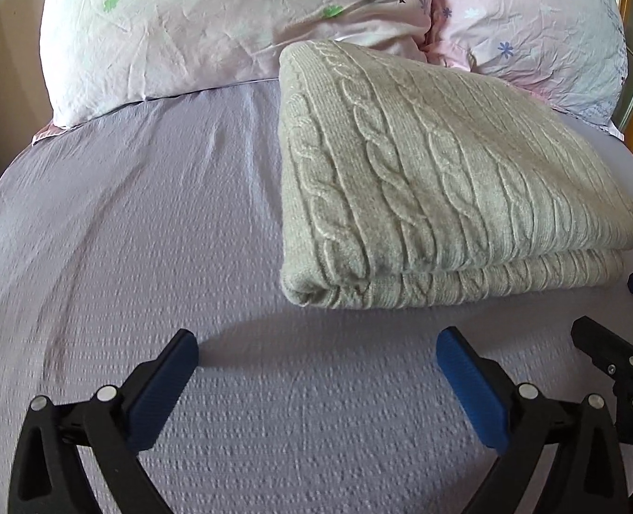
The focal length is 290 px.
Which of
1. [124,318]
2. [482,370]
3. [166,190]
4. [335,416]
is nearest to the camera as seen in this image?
[482,370]

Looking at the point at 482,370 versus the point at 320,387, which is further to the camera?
the point at 320,387

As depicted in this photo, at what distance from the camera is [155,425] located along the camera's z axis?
6.8 centimetres

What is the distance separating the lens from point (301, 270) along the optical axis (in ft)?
0.32

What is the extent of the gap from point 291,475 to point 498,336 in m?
0.11

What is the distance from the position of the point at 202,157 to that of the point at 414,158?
14.8 cm

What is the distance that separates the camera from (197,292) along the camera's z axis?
12.8cm

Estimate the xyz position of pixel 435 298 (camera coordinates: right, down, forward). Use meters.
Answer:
(0.049, 0.017, 0.111)

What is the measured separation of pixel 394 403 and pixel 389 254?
0.191 ft

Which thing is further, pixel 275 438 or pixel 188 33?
pixel 188 33

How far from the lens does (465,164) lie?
0.10m

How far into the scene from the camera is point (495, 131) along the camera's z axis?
12.6 centimetres

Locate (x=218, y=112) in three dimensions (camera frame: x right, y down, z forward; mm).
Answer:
(-85, -126, 221)

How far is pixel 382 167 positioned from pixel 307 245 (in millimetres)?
43

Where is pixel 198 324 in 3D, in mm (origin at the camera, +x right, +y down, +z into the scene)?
(-52, 30, 119)

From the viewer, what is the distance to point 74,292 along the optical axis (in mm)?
128

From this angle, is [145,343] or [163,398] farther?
[145,343]

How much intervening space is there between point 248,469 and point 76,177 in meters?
0.27

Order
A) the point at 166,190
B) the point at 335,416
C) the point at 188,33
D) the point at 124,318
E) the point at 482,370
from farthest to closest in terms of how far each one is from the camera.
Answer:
the point at 188,33, the point at 166,190, the point at 124,318, the point at 335,416, the point at 482,370

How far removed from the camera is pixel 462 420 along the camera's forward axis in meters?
0.09

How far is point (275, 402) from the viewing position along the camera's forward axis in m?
0.10

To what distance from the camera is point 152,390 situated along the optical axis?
0.07 metres

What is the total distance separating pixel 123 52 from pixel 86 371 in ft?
0.98
